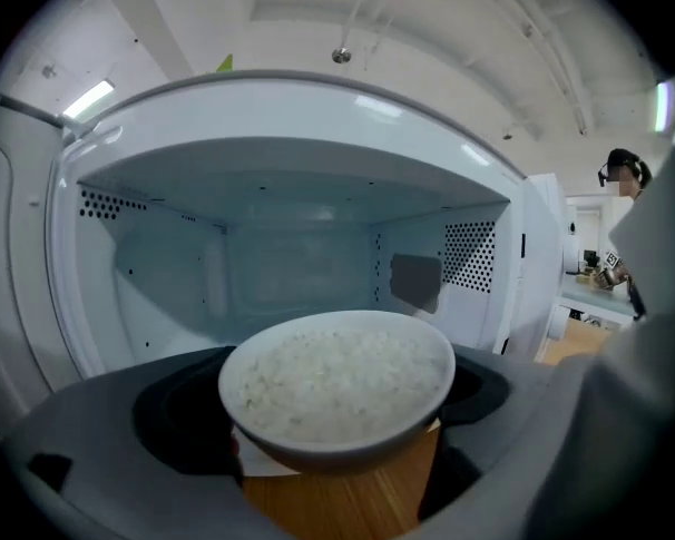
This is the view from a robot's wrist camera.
Say how much deeper the spot at pixel 441,284 sits than the spot at pixel 398,172. [cm] Just the number.

10.2

I'm wondering how far the spot at pixel 330,115 is from the spot at pixel 398,172. [cm] Just the number.

4.6

How far back from the lens is the spot at pixel 330,115? [cm] Just the number.

4.9

